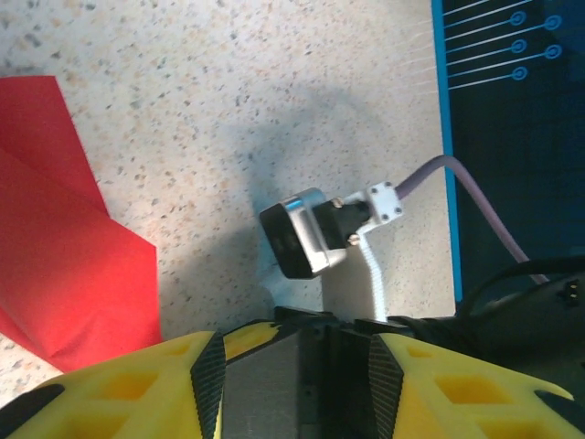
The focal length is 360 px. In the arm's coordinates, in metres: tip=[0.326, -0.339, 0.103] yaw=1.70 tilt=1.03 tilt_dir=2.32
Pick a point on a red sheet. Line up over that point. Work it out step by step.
Red sheet: pixel (79, 296)
Spot straight below the gripper: (125, 307)
Error right in the picture ≈ -0.018 m
Error up in the picture ≈ 0.006 m
Picture right, in the arm's axes = (cos(yaw), sin(yaw)) = (cos(1.70), sin(1.70)) = (-0.129, 0.992)
Picture up, in the arm's axes = (-sin(yaw), cos(yaw)) = (-0.992, -0.129)
Move = error right × picture right + error up × picture up = -0.018 × (-0.129, 0.992) + 0.006 × (-0.992, -0.129) = (-0.004, -0.019) m
Target = tip + move = (0.326, -0.339) + (-0.004, -0.019) = (0.322, -0.358) m
Distance to move = √((-0.004)² + (-0.019)²) = 0.019 m
Lined up already (within 0.02 m)? 0.019 < 0.02, so yes
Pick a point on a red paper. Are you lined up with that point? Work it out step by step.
Red paper: pixel (37, 130)
Spot straight below the gripper: (125, 307)
Error right in the picture ≈ -0.033 m
Error up in the picture ≈ 0.067 m
Picture right, in the arm's axes = (cos(yaw), sin(yaw)) = (cos(1.70), sin(1.70)) = (-0.129, 0.992)
Picture up, in the arm's axes = (-sin(yaw), cos(yaw)) = (-0.992, -0.129)
Move = error right × picture right + error up × picture up = -0.033 × (-0.129, 0.992) + 0.067 × (-0.992, -0.129) = (-0.062, -0.041) m
Target = tip + move = (0.326, -0.339) + (-0.062, -0.041) = (0.264, -0.380) m
Distance to move = √((-0.062)² + (-0.041)²) = 0.074 m
Lined up (within 0.02 m)? 0.074 ≥ 0.02, so no
